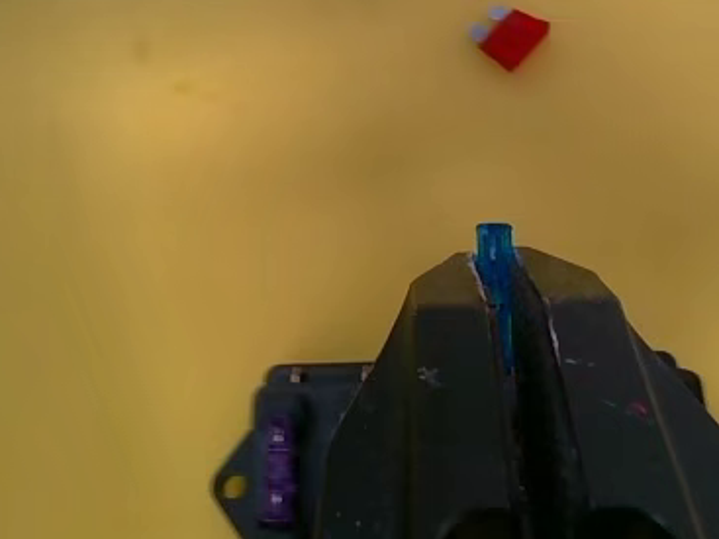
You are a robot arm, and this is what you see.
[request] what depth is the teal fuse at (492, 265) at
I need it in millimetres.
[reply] 92 mm
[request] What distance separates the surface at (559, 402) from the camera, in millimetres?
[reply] 66 mm
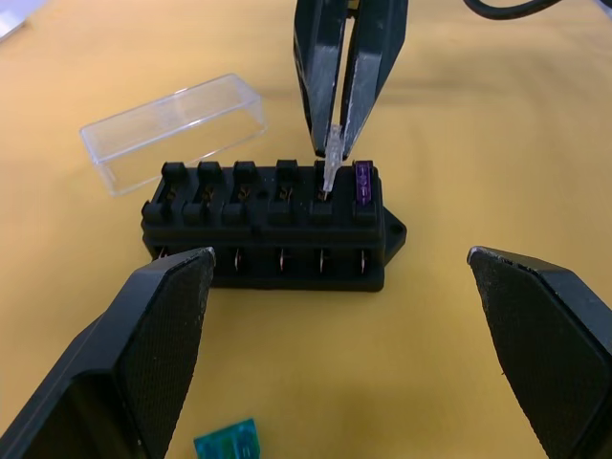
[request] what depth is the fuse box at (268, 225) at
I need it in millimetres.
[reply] 142 mm
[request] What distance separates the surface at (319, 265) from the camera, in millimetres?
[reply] 148 mm
